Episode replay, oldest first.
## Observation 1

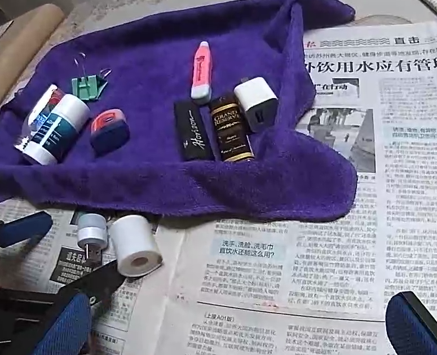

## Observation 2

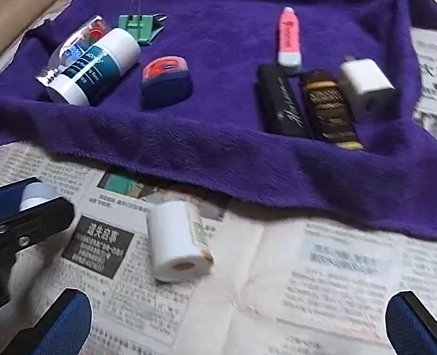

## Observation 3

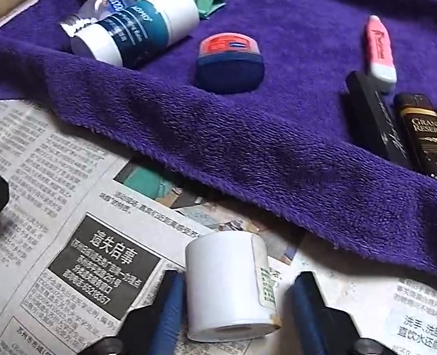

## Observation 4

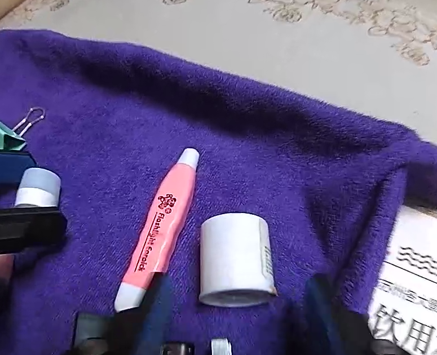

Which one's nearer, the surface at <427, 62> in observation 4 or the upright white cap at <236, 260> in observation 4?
the upright white cap at <236, 260> in observation 4

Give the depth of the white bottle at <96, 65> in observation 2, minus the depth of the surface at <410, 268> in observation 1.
0.065 meters

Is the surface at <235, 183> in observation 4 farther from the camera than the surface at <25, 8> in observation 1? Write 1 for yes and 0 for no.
0

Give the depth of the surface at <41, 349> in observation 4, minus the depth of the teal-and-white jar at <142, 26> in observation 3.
-0.049 meters

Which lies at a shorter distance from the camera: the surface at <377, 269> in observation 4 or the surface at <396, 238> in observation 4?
the surface at <377, 269> in observation 4

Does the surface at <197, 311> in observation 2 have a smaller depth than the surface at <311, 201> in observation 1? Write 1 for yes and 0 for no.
1

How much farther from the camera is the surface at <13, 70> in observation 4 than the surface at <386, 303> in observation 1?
0.075 meters

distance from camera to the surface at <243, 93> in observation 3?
0.182 meters

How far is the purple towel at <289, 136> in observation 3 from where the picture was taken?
0.120 meters

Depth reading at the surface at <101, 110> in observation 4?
0.213 meters

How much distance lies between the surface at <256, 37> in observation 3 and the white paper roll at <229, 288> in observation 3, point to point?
0.172 meters

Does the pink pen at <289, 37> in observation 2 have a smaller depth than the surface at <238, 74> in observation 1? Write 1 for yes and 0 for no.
1

